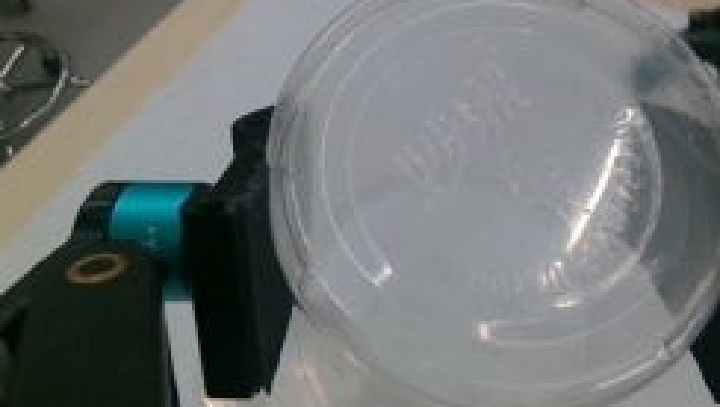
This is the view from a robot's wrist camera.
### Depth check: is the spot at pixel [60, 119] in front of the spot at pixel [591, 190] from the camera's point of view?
No.

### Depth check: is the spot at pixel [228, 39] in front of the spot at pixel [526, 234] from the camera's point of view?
No.

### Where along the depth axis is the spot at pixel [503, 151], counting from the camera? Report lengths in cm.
9.2

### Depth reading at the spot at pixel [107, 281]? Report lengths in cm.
7.2

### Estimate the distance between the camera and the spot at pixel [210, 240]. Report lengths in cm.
8.2

